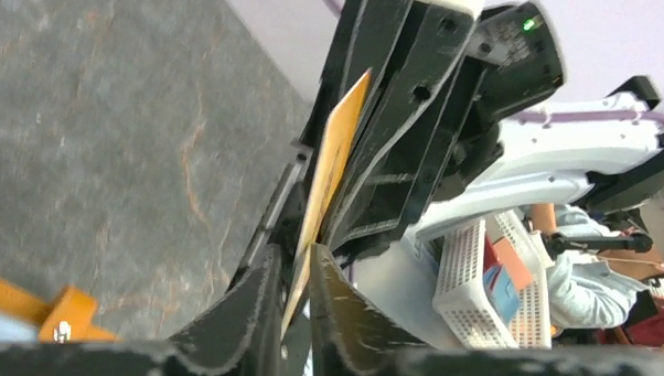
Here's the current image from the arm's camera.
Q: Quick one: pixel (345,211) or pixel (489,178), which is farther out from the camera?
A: Pixel (489,178).
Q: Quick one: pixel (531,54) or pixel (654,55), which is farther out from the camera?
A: Pixel (654,55).
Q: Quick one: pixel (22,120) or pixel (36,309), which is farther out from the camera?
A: Pixel (22,120).
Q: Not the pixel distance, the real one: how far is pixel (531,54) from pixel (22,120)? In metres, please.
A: 0.35 m.
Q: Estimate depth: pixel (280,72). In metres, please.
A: 0.72 m.
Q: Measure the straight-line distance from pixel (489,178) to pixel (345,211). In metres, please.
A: 0.30 m.
